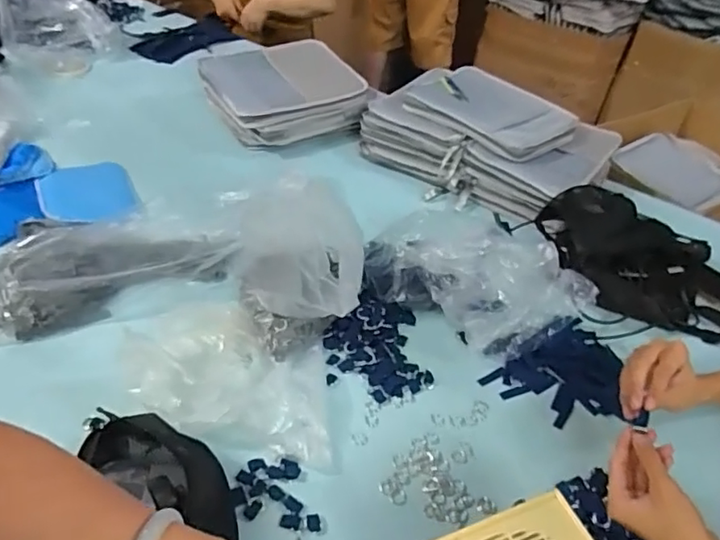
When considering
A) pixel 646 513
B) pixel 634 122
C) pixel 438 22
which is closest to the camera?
pixel 646 513

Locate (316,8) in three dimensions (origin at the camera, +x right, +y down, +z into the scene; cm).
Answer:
(-12.7, -77.1, 168.6)

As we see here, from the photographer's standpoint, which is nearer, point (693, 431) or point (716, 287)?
point (693, 431)

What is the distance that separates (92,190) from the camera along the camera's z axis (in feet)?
3.274

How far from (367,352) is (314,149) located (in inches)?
21.11

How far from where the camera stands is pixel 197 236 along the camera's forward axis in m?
0.899

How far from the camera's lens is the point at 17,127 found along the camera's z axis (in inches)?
43.66

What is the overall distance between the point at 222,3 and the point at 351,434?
1556mm

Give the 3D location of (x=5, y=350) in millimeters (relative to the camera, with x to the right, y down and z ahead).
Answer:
(-455, 103, 747)

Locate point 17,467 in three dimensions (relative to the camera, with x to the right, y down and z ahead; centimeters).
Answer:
(-19.9, 11.5, 33.9)

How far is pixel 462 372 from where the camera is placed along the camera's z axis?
0.795m

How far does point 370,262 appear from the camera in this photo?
845mm

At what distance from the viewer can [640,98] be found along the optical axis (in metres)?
2.219

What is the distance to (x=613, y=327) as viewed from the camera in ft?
2.819

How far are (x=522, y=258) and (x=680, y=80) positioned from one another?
5.807ft

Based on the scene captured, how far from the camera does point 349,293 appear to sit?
677 millimetres

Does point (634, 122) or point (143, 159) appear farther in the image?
point (634, 122)

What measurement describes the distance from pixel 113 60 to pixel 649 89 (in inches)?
75.07

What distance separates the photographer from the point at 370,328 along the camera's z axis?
2.694 ft

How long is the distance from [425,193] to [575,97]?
152.1cm

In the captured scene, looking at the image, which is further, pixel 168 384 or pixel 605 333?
pixel 605 333

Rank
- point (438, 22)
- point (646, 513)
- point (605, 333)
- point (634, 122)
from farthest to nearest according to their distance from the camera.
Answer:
point (438, 22)
point (634, 122)
point (605, 333)
point (646, 513)

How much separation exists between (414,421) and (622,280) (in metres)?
0.414
